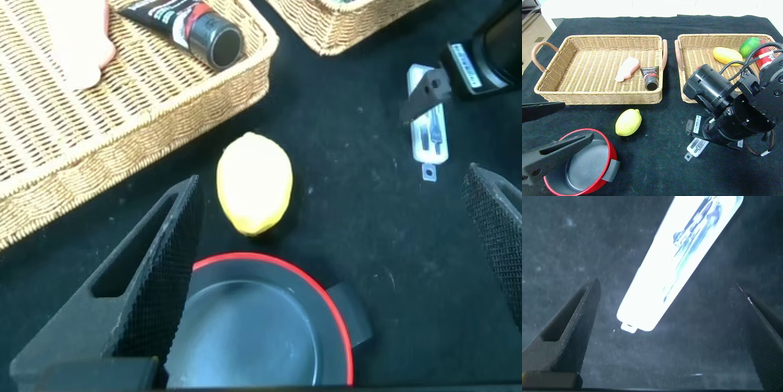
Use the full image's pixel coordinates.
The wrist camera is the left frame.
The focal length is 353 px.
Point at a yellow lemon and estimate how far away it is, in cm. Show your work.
Pixel: (254, 183)
Edge pixels: (230, 145), (280, 220)
Apparent size = √((280 − 230)² + (220 − 145)²) = 90 px
Real size ≈ 7.4 cm
Distance = focal length × real size / apparent size = 353 × 7.4 / 90 = 29.0 cm
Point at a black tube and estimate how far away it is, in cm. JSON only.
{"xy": [186, 24], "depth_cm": 33.1}
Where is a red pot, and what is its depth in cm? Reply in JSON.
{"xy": [251, 327], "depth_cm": 28.7}
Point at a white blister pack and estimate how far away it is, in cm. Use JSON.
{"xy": [429, 136], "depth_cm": 39.1}
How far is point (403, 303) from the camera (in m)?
0.319
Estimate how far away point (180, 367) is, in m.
0.268
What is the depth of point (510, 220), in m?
0.093
